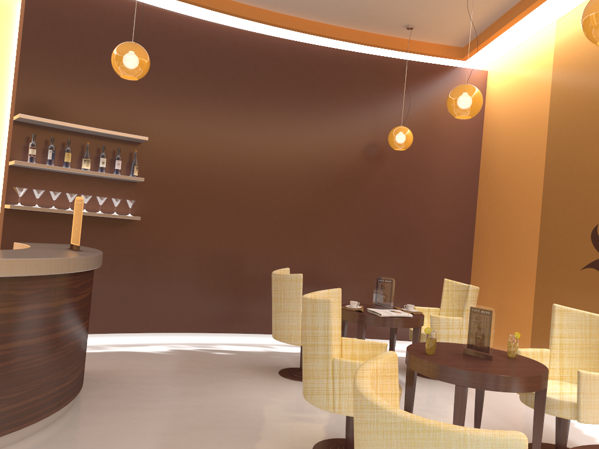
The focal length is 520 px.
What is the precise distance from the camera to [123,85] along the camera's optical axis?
5.71 metres

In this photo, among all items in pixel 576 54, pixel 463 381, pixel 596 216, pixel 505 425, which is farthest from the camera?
pixel 576 54

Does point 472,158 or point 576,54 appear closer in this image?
point 576,54

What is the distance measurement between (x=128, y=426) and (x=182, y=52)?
421cm

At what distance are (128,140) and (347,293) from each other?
325 centimetres

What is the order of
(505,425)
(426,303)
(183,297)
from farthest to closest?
(426,303)
(183,297)
(505,425)

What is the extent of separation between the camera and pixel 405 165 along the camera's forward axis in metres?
6.84

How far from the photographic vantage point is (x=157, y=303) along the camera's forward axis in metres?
5.95

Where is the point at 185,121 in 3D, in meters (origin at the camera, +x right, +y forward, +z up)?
(-1.33, 6.05, 1.20)

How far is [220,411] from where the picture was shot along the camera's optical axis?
389 cm

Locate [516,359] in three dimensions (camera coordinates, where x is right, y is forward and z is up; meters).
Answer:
(1.43, 3.42, -0.89)

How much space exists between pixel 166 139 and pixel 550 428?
475 centimetres

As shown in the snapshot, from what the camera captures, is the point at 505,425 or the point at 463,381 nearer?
the point at 463,381

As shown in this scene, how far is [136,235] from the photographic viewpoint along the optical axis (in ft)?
19.1

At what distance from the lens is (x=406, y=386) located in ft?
11.7

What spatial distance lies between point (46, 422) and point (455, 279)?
5.19 m

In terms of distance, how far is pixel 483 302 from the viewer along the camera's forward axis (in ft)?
21.4

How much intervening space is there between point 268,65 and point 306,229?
6.85 feet

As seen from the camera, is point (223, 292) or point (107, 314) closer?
point (107, 314)

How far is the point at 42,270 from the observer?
304 centimetres

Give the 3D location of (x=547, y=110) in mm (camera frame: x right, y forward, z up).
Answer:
(2632, 5499, 1206)

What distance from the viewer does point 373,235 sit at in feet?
22.2

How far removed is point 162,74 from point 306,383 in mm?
4152
